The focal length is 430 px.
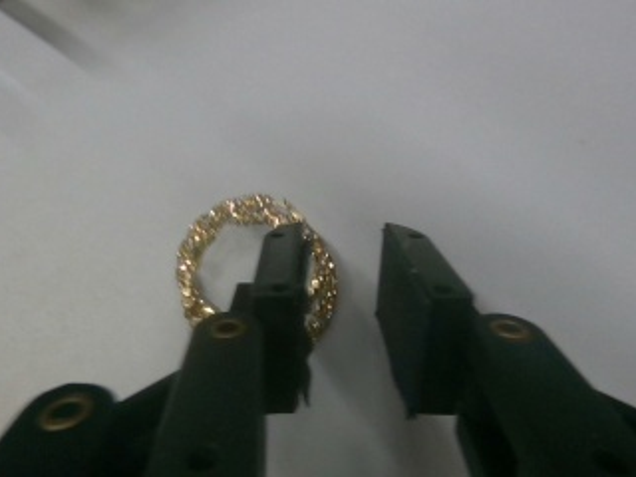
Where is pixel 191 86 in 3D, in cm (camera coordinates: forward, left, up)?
(16.8, 5.0, 6.0)

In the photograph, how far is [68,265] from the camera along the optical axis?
0.431 ft

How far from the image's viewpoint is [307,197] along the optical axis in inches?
5.56

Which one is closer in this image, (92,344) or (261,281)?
(261,281)

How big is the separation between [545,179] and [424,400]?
97 millimetres

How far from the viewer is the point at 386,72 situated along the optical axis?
0.168m

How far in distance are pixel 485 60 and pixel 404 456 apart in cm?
14.5

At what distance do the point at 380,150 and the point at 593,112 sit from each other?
0.077 meters

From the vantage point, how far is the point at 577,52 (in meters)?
0.170

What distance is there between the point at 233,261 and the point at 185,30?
4.55 inches

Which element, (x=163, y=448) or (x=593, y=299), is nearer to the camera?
(x=163, y=448)

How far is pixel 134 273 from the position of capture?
130mm

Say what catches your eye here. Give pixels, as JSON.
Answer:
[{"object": "bracelet", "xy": [189, 269]}]

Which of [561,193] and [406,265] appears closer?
[406,265]

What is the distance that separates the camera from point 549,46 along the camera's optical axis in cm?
17.3

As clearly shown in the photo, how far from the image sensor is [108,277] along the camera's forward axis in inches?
5.09

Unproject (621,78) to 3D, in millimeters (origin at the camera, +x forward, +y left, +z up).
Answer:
(163, -111, 59)

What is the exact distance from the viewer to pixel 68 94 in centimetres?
16.8
